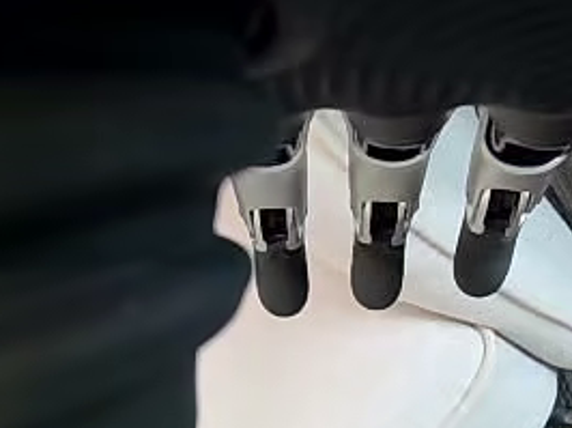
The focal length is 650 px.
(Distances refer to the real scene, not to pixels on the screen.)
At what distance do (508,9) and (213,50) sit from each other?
30mm

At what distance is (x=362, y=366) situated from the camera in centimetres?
39.8

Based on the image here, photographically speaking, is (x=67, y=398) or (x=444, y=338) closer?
(x=67, y=398)

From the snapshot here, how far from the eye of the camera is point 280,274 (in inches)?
5.85

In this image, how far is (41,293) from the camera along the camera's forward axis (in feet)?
0.176

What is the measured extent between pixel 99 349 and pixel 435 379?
37.6cm

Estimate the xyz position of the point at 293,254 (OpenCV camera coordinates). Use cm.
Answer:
(0.2, 0.9, 14.7)

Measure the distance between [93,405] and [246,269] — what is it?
0.83 inches

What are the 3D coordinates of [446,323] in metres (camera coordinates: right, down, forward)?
(0.101, 0.069, 0.401)

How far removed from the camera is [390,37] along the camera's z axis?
0.068m

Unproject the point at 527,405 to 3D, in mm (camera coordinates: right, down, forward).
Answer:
(186, 146, 469)

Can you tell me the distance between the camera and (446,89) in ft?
0.246

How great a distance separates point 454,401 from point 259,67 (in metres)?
0.389

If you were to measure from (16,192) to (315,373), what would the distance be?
37.1 centimetres

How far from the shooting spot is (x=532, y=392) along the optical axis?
0.464 metres

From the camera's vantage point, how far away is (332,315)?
409 mm

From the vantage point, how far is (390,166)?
0.128 m

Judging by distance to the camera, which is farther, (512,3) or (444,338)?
(444,338)

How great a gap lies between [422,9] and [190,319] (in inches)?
1.45

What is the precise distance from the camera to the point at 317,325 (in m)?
0.412
